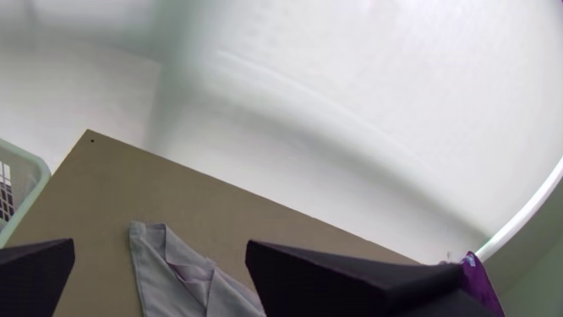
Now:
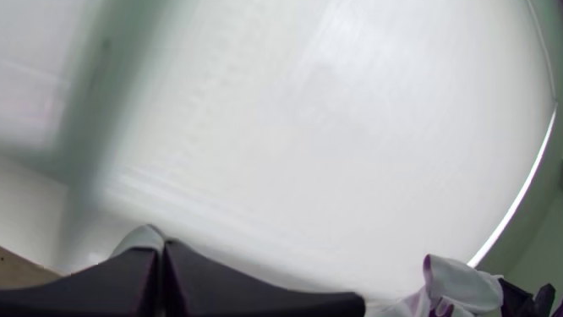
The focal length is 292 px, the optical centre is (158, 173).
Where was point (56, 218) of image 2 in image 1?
[150, 94]
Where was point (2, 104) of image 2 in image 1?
out of view
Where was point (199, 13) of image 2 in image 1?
out of view
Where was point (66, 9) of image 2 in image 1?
out of view
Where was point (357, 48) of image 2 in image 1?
out of view
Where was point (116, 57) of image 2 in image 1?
out of view
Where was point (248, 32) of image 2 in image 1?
out of view
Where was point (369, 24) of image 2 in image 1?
out of view
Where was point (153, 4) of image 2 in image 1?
out of view
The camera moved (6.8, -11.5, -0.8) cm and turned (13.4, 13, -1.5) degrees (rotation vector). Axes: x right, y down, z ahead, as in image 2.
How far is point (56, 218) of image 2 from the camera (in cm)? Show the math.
In image 1: (150, 94)
Lens distortion: too large to triangulate
Depth ≈ 55.6 cm
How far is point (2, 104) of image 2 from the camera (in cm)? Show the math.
In image 1: out of view, so can't triangulate
Depth ≈ 43.4 cm
